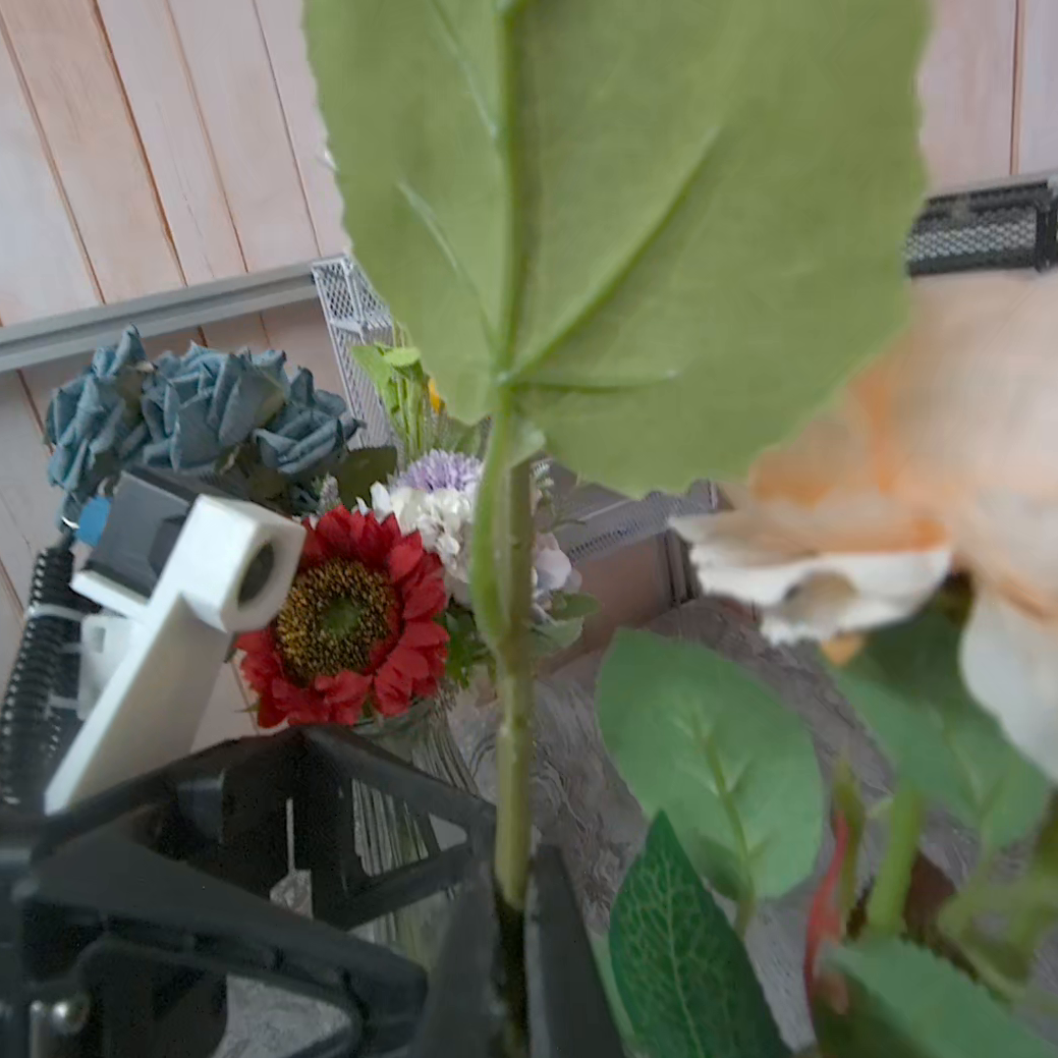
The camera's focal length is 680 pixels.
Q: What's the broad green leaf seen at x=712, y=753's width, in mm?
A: 31 mm
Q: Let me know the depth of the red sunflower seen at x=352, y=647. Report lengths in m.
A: 0.295 m
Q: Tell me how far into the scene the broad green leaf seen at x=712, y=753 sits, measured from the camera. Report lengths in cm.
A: 12.2 cm
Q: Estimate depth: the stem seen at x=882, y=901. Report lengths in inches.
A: 4.1 in
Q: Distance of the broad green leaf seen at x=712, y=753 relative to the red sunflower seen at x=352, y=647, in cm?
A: 20.1 cm
